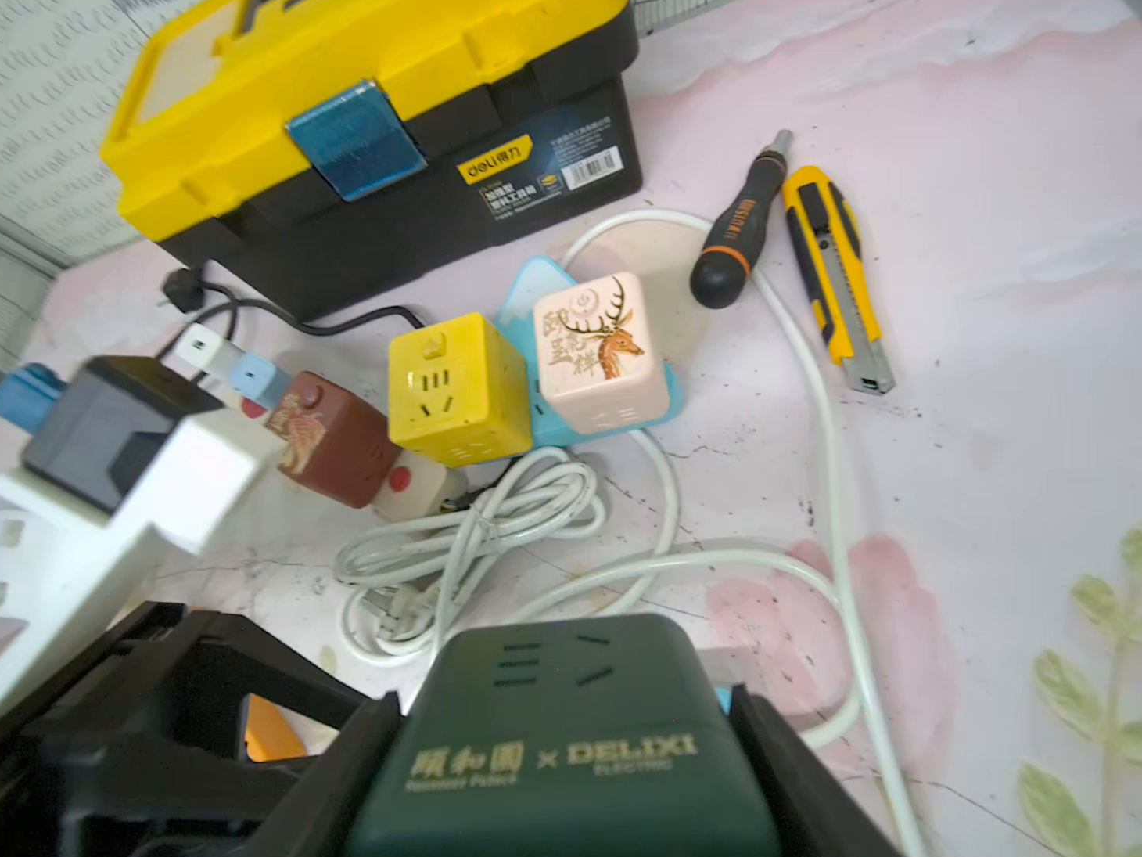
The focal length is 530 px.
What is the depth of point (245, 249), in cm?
39.7
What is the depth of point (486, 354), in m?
0.272
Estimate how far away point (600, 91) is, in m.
0.333
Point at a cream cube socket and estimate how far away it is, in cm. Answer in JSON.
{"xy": [605, 389], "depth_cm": 24.7}
